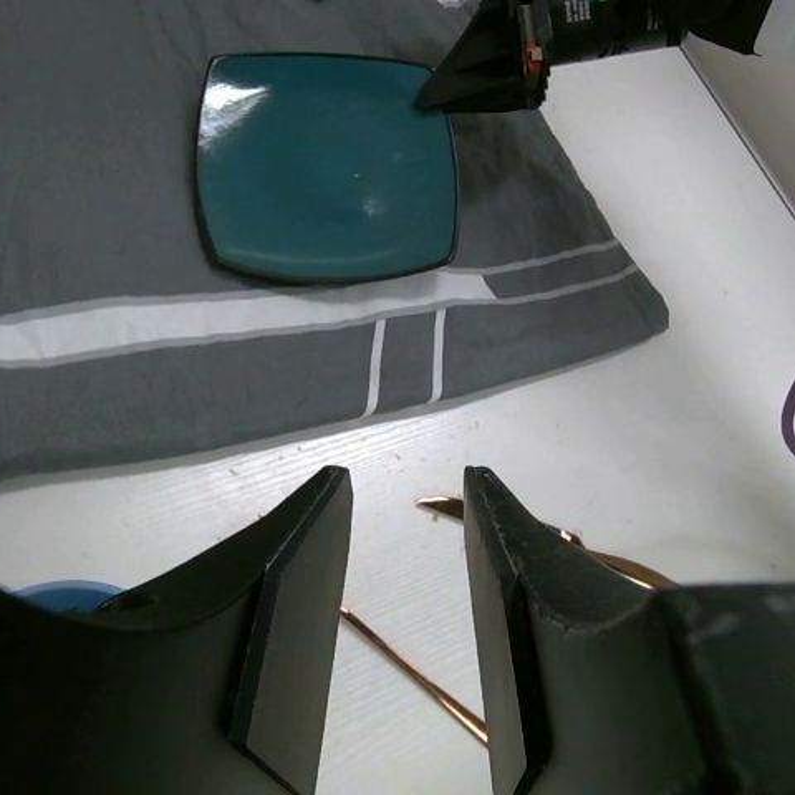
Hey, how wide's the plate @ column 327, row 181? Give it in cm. 19.0
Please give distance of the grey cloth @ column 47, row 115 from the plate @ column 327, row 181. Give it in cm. 19.1
